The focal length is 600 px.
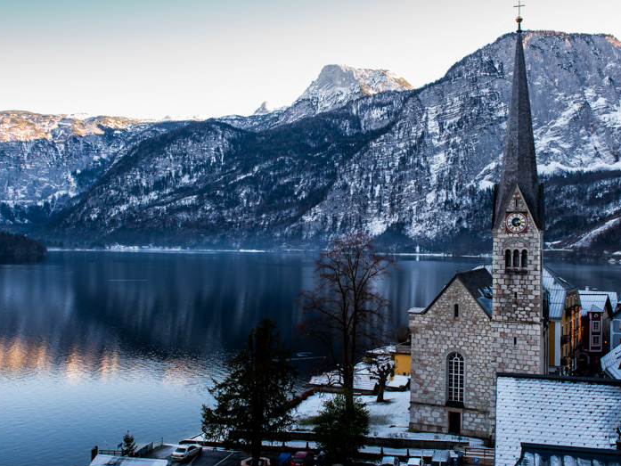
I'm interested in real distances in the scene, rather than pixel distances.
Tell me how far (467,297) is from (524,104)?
1065 centimetres

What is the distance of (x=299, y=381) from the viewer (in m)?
53.1

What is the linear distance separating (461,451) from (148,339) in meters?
56.9

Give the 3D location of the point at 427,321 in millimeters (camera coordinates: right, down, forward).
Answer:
(6289, 4751, 31841)

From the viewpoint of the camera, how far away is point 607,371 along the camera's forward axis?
39346 millimetres

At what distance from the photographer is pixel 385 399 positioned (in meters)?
41.6

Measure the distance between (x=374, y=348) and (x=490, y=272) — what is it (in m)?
24.9

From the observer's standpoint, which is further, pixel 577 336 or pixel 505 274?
pixel 577 336

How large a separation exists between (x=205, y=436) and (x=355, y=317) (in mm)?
11381

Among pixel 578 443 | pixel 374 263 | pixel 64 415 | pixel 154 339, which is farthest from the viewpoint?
pixel 154 339

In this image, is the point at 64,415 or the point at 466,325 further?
the point at 64,415

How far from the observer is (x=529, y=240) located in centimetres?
3011

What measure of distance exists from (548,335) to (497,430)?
29886 mm

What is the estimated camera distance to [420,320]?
105 ft

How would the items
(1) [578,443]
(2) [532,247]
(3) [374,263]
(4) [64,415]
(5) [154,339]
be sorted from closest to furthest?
(1) [578,443], (2) [532,247], (3) [374,263], (4) [64,415], (5) [154,339]

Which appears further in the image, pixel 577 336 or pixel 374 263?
pixel 577 336

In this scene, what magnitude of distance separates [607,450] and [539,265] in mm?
20002

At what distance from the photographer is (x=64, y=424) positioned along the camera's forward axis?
45047 millimetres

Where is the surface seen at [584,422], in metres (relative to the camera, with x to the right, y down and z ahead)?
(7.57, 5.25, 16.15)

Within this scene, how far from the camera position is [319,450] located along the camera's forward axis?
29.9m

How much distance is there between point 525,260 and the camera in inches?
1190

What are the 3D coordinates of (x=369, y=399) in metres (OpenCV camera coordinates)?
(4.17, 11.79, 42.00)

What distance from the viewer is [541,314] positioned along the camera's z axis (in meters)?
29.7
